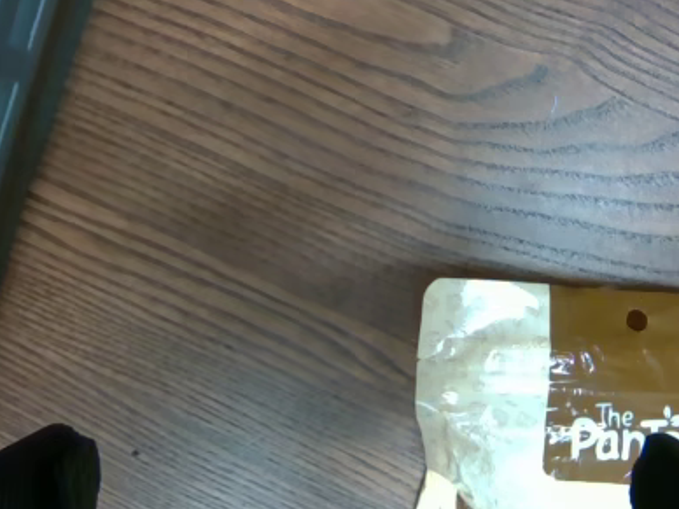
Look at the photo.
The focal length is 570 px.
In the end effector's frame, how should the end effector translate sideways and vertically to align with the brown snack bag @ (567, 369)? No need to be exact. Right by 71 mm, down by 44 mm.
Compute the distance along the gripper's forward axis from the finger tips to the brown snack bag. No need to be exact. 82 mm.
